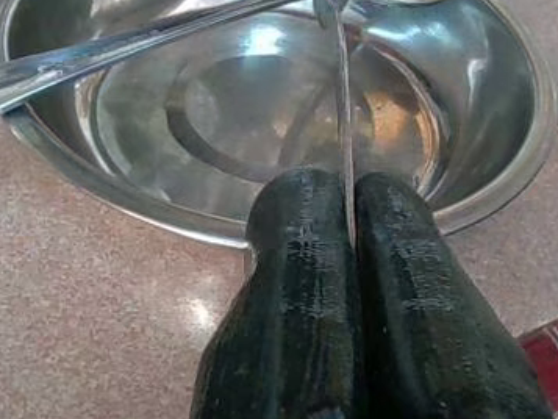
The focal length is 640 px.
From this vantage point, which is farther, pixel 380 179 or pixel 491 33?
pixel 491 33

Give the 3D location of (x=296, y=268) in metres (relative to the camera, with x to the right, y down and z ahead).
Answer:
(0.002, 0.007, 0.072)

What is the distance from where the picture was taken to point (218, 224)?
0.467 ft

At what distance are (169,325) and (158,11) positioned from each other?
119 mm

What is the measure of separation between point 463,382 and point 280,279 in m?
0.023

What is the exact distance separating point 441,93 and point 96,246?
0.388ft

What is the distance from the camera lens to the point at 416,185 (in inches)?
7.01

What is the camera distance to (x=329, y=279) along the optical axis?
0.234ft

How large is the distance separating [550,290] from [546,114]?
47 mm

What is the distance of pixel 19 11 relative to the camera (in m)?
0.172

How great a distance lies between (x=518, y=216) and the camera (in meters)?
0.175

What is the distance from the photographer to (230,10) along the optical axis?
0.571 feet

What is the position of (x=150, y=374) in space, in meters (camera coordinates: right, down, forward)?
(-0.026, 0.034, 0.133)

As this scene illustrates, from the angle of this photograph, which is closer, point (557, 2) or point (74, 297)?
point (74, 297)

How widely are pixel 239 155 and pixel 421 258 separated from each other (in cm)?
11.9

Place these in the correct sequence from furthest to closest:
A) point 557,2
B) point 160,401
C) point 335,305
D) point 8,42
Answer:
point 557,2 → point 8,42 → point 160,401 → point 335,305

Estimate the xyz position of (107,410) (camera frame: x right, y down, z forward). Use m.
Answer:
(-0.034, 0.039, 0.127)

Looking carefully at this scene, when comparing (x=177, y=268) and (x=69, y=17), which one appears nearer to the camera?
(x=177, y=268)

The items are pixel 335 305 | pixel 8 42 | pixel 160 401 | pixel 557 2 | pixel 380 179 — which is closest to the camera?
pixel 335 305

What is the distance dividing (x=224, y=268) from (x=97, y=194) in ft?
0.111

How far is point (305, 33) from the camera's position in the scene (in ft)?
0.684

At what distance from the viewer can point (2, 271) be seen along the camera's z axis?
14.3cm

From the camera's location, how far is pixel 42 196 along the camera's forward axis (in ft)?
0.516
